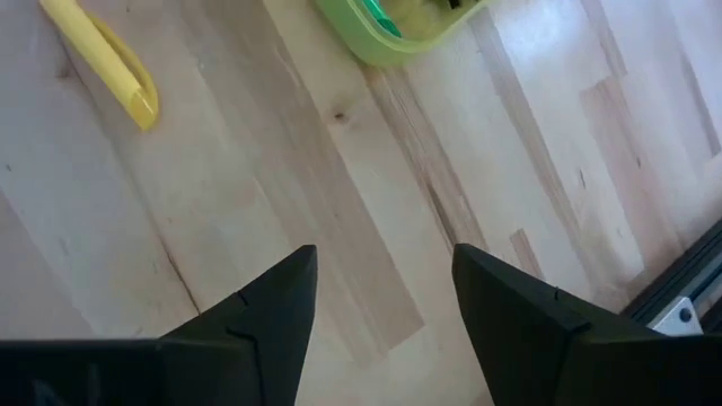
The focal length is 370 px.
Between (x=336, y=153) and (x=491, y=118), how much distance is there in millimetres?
104

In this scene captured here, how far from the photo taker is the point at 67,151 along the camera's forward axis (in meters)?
0.153

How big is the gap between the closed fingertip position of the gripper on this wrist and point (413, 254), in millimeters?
100

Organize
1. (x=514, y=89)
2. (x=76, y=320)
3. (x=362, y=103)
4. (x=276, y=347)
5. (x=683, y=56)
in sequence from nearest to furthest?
(x=276, y=347)
(x=76, y=320)
(x=362, y=103)
(x=514, y=89)
(x=683, y=56)

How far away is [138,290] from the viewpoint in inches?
6.32

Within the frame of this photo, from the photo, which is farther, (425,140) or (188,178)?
(425,140)

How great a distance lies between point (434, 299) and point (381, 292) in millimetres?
33

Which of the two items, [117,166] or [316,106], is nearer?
[117,166]

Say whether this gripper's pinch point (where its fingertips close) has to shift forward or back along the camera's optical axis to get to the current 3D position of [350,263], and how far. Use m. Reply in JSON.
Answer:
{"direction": "forward", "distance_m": 0.085}

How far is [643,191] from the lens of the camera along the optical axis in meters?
0.274

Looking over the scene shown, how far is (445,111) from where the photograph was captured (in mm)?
217

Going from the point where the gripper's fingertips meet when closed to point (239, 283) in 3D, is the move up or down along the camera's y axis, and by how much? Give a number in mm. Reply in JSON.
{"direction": "down", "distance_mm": 20}

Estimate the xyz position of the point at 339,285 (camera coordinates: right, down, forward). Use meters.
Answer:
(-0.011, 0.043, 0.191)

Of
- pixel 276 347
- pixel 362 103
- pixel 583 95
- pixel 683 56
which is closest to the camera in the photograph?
pixel 276 347

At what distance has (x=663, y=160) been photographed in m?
0.284

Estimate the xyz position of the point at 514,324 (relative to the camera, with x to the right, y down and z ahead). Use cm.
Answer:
(3.1, 2.4, 7.4)

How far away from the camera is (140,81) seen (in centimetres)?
16.3

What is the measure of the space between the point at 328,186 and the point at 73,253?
115 millimetres

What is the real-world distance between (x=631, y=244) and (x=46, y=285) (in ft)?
1.147

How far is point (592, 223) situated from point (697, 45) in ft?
0.631

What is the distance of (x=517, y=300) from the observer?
7.3cm

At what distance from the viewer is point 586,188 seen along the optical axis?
0.254m

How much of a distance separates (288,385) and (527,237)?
0.657 ft

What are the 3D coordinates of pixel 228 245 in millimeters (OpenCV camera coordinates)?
(-63, 20, 174)

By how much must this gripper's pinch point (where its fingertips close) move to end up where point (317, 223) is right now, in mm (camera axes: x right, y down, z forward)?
(-33, -8, 80)

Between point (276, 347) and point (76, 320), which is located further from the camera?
point (76, 320)

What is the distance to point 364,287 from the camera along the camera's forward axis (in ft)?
0.644
